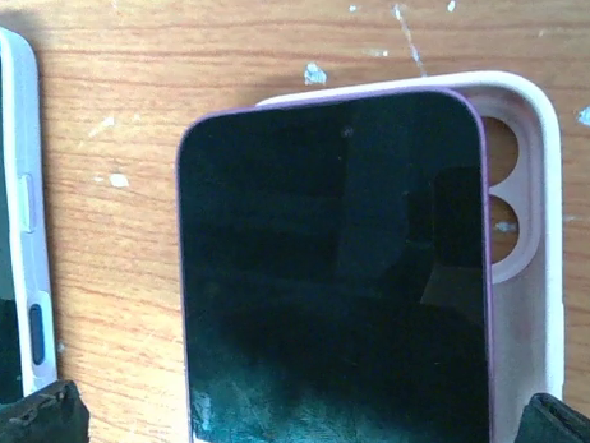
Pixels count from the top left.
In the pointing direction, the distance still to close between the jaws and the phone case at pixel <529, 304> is 2.4 cm.
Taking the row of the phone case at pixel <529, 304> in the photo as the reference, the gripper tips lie below it.
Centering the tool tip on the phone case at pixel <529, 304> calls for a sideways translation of 5.1 cm right.
